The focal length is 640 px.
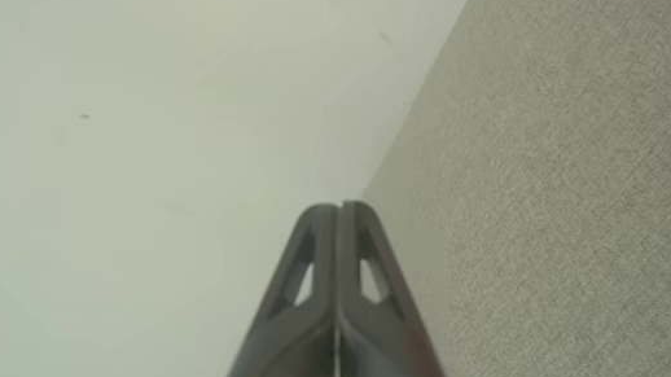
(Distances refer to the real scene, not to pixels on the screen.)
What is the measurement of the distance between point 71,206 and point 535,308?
568 mm

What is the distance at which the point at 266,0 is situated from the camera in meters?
0.568

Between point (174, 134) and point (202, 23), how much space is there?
117 millimetres

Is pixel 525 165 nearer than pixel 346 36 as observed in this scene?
Yes

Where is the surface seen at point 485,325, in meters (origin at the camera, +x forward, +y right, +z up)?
(0.266, 0.063, -0.058)

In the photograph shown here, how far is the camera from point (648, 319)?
181 millimetres

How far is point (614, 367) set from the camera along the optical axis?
187 millimetres

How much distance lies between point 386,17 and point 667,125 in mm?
403

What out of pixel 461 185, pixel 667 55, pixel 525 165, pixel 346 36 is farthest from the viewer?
pixel 346 36

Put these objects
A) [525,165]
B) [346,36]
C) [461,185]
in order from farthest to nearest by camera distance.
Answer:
[346,36] > [461,185] > [525,165]

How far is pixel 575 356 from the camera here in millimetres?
205

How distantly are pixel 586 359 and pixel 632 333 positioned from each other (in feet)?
0.067

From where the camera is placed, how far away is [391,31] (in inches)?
22.91

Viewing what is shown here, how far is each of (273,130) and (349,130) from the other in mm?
74

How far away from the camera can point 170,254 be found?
2.339 feet

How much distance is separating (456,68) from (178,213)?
38.4 cm

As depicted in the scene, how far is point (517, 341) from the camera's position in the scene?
0.240 meters

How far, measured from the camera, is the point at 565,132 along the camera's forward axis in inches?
10.08

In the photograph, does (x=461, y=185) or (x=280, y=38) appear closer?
(x=461, y=185)

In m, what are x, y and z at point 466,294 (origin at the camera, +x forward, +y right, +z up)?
(0.290, 0.060, -0.049)

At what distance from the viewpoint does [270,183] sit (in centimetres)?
66.5

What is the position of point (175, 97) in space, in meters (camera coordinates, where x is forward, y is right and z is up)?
(0.615, -0.152, 0.086)
